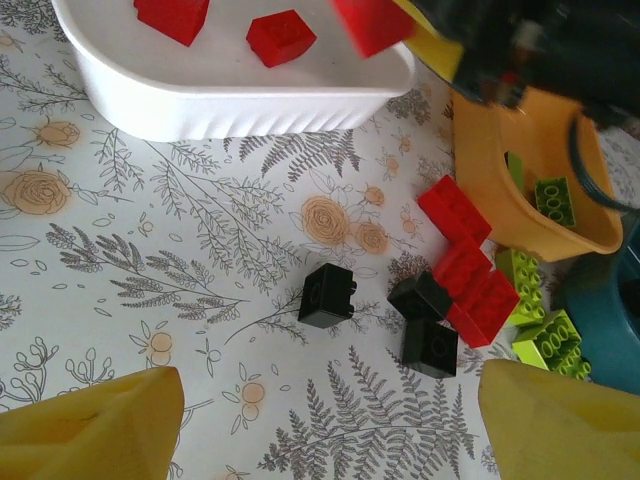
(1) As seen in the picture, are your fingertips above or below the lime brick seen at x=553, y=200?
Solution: The fingertips appear below the lime brick seen at x=553, y=200 in the picture.
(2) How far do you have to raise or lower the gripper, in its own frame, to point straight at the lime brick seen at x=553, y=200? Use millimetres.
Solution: In the gripper's own frame, the vertical correction needed to align with the lime brick seen at x=553, y=200 is 68 millimeters down.
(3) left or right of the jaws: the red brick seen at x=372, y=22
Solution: The side of the gripper that the red brick seen at x=372, y=22 is on is the right.
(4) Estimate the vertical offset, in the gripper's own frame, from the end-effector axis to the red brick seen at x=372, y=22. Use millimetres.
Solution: To bring the jaws onto the red brick seen at x=372, y=22 vertically in the wrist view, the gripper should travel 88 millimeters up.
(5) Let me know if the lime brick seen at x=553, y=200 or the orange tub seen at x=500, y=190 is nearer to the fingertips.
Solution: Of the orange tub seen at x=500, y=190 and the lime brick seen at x=553, y=200, the fingertips are closer to the orange tub.
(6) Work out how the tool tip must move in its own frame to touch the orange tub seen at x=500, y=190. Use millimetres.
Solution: In the end effector's frame, the offset from the fingertips to the orange tub seen at x=500, y=190 is 141 millimeters right, 29 millimeters down and 233 millimeters forward.
